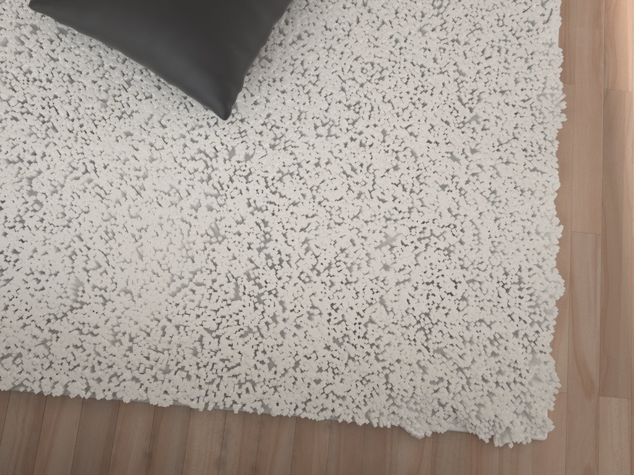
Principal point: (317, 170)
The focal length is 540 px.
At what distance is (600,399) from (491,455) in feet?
1.05

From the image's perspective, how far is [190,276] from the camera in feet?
4.40

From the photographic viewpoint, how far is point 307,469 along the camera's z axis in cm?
132

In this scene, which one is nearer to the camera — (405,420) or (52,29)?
(405,420)

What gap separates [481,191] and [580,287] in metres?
0.37

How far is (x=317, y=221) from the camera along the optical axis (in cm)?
139

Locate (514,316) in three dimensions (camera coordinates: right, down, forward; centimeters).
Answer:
(50, 37, 138)

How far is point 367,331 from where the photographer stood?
1.35 meters

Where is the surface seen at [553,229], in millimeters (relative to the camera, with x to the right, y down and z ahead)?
(625, 157, 1437)

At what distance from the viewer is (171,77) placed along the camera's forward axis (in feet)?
4.27

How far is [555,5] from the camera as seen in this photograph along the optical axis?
5.06ft

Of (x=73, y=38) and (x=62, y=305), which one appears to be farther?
(x=73, y=38)

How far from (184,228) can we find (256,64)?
1.53 feet

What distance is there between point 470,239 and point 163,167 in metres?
0.81

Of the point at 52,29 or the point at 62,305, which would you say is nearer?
the point at 62,305

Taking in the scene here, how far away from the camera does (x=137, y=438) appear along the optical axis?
4.26 feet

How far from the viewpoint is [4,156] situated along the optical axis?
135cm

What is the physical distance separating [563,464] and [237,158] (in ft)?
3.69

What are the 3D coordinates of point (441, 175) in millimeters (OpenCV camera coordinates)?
(328, 14, 1431)

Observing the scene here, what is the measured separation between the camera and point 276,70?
144 cm

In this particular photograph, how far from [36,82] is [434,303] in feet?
3.80
